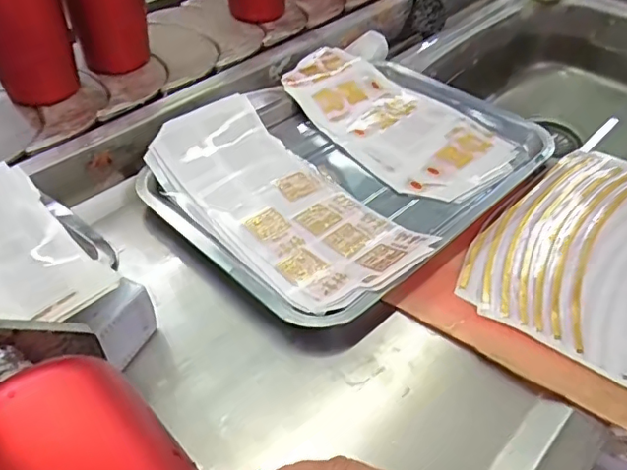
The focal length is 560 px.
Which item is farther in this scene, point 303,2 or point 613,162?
point 303,2

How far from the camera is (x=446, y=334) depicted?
0.402 meters

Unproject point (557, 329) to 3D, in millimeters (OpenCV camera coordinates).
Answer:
(175, 68, 399)

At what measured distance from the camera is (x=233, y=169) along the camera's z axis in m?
0.529

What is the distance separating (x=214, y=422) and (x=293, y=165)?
0.873 feet

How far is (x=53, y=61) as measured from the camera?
576 mm

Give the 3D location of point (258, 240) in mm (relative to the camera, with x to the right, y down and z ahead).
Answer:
(-47, 5, 470)

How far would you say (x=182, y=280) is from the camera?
44.4cm

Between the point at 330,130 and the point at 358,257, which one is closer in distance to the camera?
the point at 358,257

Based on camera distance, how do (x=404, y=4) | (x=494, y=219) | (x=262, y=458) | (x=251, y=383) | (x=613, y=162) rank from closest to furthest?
(x=262, y=458) → (x=251, y=383) → (x=494, y=219) → (x=613, y=162) → (x=404, y=4)

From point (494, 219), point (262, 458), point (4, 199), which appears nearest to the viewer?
point (262, 458)

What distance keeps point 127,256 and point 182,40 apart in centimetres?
34.5

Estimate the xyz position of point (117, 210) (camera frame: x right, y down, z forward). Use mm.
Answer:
(-183, -22, 519)

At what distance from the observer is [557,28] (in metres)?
0.883

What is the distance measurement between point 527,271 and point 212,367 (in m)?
0.257

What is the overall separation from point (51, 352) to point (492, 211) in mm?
379

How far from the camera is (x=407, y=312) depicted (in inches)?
16.68

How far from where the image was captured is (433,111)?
61.7 cm

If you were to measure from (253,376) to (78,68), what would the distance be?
0.438m

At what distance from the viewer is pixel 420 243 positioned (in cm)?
44.3

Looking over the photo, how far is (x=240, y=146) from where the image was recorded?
55.3 cm

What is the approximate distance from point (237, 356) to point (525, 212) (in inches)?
11.39

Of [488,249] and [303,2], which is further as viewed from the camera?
[303,2]
